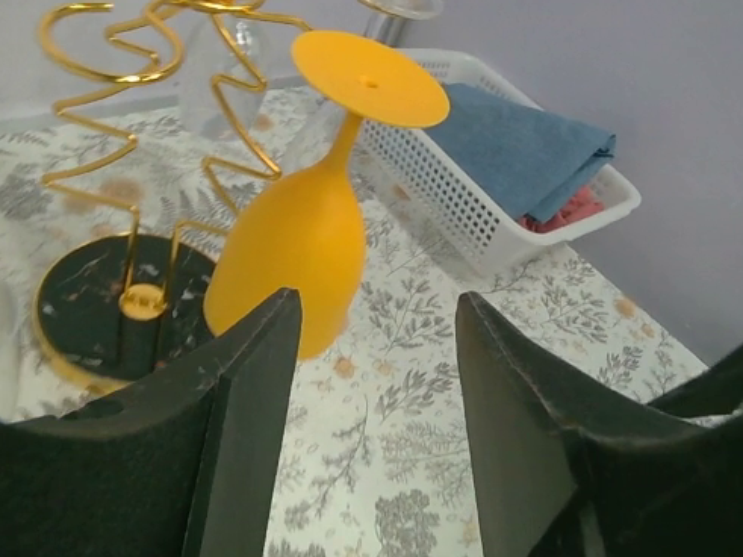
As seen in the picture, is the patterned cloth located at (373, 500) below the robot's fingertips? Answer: Yes.
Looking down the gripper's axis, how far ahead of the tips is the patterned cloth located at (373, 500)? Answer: Approx. 1.8 inches.
